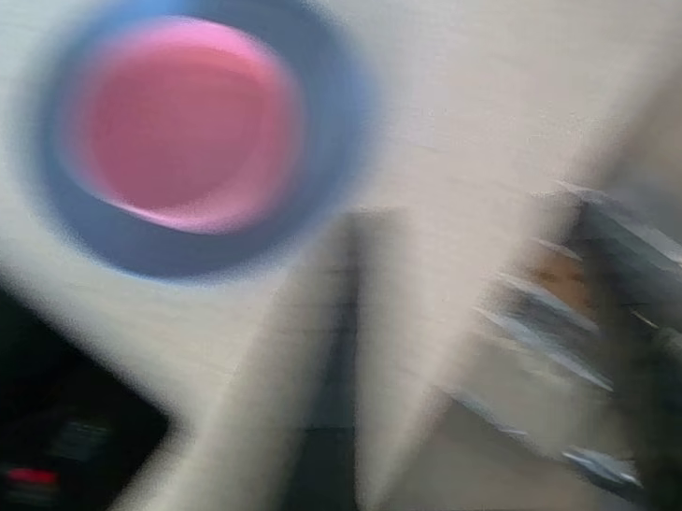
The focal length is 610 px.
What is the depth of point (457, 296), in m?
0.354
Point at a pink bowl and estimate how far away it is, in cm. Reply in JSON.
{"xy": [186, 122], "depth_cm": 37.5}
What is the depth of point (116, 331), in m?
0.351
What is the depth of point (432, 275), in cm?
35.7
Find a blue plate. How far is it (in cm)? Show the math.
Location: (101, 225)
Opposite edges: (31, 125), (374, 125)
Apparent size = 374 - 31 = 343 px
Actual size ≈ 21.6 cm
Depth = focal length × actual size / apparent size = 610 × 21.6 / 343 = 38.4 cm
